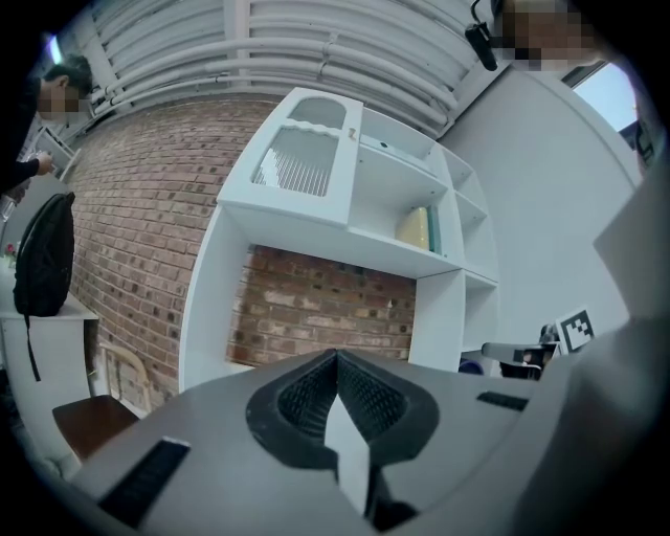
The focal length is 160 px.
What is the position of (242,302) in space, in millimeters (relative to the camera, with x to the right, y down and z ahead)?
(-361, 130, 558)

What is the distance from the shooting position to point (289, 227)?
39.0 cm

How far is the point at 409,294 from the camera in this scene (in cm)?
74.3

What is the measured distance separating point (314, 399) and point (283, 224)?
37.4 cm

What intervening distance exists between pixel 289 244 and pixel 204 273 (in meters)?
0.270

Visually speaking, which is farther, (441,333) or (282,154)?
(441,333)

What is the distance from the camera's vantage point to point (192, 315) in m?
0.257

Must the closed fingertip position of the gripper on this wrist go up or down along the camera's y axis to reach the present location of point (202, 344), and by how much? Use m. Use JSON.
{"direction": "down", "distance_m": 0.134}

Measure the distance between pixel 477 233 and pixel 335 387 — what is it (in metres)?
0.909

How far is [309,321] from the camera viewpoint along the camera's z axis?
60.7 centimetres

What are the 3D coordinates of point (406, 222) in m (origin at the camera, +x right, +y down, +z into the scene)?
(0.303, -0.197, 0.628)

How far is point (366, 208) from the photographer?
682mm

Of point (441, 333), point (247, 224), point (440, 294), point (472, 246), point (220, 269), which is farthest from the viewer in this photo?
point (472, 246)

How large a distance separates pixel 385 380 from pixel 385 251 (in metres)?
0.412

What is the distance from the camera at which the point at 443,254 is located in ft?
1.674

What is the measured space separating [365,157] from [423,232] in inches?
13.43

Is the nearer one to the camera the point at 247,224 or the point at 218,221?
the point at 218,221

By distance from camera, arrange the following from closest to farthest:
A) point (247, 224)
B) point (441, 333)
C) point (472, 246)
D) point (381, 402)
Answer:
point (381, 402) → point (247, 224) → point (441, 333) → point (472, 246)

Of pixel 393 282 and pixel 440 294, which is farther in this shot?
pixel 393 282

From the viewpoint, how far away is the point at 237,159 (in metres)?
0.662

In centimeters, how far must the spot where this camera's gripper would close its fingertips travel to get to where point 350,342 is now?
58.4

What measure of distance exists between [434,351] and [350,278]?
435mm

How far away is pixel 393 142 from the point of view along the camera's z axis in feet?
2.115

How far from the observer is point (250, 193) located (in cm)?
31.2

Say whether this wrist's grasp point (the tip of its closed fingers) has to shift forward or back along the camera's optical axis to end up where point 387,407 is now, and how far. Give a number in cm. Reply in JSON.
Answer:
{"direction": "back", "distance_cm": 5.2}

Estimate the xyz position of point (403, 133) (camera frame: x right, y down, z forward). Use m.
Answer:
(0.328, -0.653, 0.591)

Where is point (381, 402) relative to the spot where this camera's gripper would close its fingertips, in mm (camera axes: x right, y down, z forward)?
(15, 12, -48)
